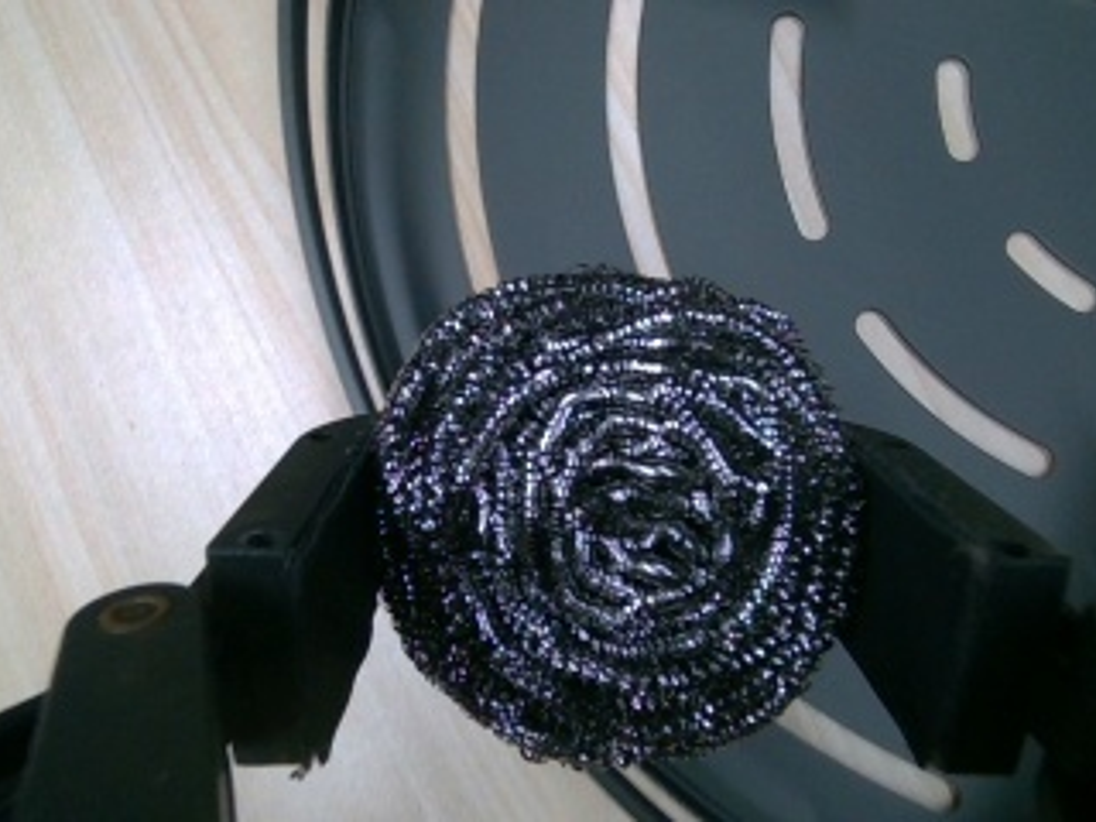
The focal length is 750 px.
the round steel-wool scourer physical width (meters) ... 0.053
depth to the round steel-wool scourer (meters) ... 0.079
